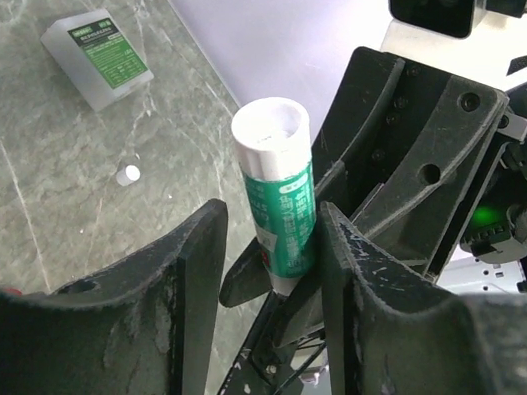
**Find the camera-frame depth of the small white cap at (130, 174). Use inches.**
20 in

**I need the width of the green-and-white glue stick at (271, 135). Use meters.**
0.02 m

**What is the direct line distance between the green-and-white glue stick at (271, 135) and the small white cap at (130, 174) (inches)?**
18 in

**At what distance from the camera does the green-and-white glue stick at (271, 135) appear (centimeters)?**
11 cm

